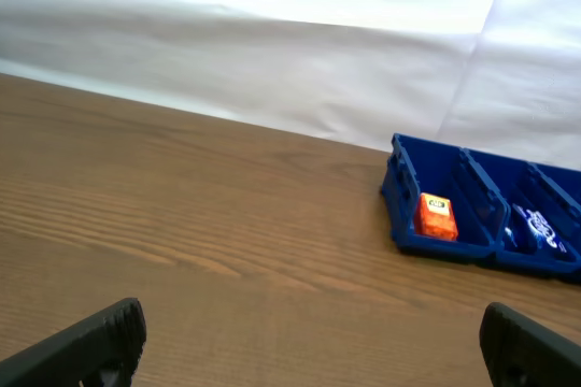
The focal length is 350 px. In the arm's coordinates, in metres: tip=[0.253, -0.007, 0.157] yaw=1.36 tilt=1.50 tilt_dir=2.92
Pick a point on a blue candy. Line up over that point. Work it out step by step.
Blue candy: at (534, 228)
Going straight down, the gripper lands: below the picture
Offset right in the picture: about 0.266 m
Offset up in the picture: about 0.266 m
Picture right, in the arm's axes = (cos(yaw), sin(yaw)) = (cos(1.36), sin(1.36)) = (0.209, 0.978)
Picture up, in the arm's axes = (-sin(yaw), cos(yaw)) = (-0.978, 0.209)
Move = offset right * picture right + offset up * picture up = 0.266 * (0.209, 0.978) + 0.266 * (-0.978, 0.209) = (-0.205, 0.316) m
Target = tip + move = (0.253, -0.007) + (-0.205, 0.316) = (0.048, 0.309) m
Distance to move = sqrt((-0.205)^2 + 0.316^2) = 0.377 m
Lined up before the move (within 0.02 m)? 0.377 >= 0.02, so no
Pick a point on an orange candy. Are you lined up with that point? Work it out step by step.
Orange candy: at (436, 215)
Going straight down, the gripper lands: below the picture
Offset right in the picture: about 0.153 m
Offset up in the picture: about 0.262 m
Picture right, in the arm's axes = (cos(yaw), sin(yaw)) = (cos(1.36), sin(1.36)) = (0.209, 0.978)
Picture up, in the arm's axes = (-sin(yaw), cos(yaw)) = (-0.978, 0.209)
Move = offset right * picture right + offset up * picture up = 0.153 * (0.209, 0.978) + 0.262 * (-0.978, 0.209) = (-0.224, 0.204) m
Target = tip + move = (0.253, -0.007) + (-0.224, 0.204) = (0.029, 0.197) m
Distance to move = sqrt((-0.224)^2 + 0.204^2) = 0.303 m
Lined up (within 0.02 m)? 0.303 >= 0.02, so no
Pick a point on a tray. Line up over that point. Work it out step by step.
Tray: at (401, 204)
Going straight down, the gripper lands: below the picture
Offset right in the picture: about 0.117 m
Offset up in the picture: about 0.276 m
Picture right, in the arm's axes = (cos(yaw), sin(yaw)) = (cos(1.36), sin(1.36)) = (0.209, 0.978)
Picture up, in the arm's axes = (-sin(yaw), cos(yaw)) = (-0.978, 0.209)
Move = offset right * picture right + offset up * picture up = 0.117 * (0.209, 0.978) + 0.276 * (-0.978, 0.209) = (-0.245, 0.172) m
Target = tip + move = (0.253, -0.007) + (-0.245, 0.172) = (0.008, 0.165) m
Distance to move = sqrt((-0.245)^2 + 0.172^2) = 0.299 m
Lined up before the move (within 0.02 m)? 0.299 >= 0.02, so no
